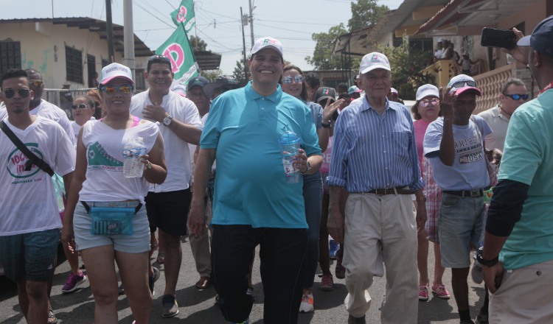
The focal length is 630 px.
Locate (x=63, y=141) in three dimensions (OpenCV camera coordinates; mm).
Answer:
(-1715, -163, 5047)

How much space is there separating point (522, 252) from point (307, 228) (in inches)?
63.1

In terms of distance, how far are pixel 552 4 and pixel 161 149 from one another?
34.5ft

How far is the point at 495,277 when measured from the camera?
3.11 metres

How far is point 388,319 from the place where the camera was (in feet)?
15.8

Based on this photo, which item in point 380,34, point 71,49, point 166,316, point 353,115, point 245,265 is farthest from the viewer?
point 380,34

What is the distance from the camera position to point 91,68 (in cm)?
2817

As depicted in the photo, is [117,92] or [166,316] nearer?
[117,92]

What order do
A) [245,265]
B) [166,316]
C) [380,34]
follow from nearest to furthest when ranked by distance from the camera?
[245,265] < [166,316] < [380,34]

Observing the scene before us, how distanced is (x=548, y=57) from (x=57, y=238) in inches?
147

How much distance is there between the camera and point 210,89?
7.53 m

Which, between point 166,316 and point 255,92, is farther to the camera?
point 166,316

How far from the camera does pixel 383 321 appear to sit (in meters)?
4.84

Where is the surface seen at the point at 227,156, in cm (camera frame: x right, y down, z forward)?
(-33, -4, 419)

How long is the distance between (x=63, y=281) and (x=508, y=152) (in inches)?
229

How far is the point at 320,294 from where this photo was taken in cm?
657

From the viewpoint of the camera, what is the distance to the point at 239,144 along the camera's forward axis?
13.6 feet

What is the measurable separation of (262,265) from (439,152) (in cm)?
195

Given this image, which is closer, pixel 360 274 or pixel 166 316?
pixel 360 274

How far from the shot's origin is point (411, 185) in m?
5.00

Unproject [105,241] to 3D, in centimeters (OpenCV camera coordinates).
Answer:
(-121, 56, 440)

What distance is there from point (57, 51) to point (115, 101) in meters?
20.9

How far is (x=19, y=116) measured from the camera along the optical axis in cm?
487
